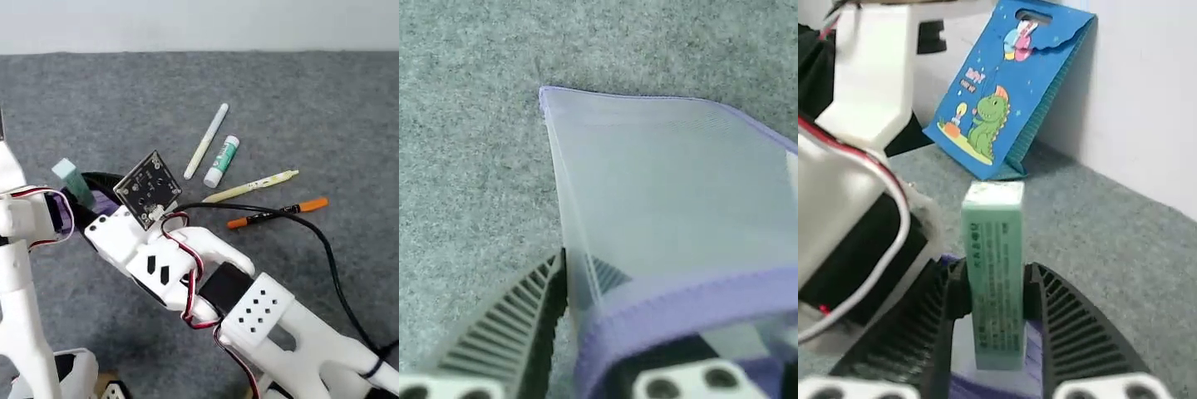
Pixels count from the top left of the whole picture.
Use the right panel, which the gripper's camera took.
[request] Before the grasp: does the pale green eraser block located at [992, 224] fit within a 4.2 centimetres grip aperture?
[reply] yep
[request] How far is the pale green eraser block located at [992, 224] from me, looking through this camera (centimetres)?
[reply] 10.8 centimetres
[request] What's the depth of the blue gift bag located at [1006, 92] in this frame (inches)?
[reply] 21.9 inches
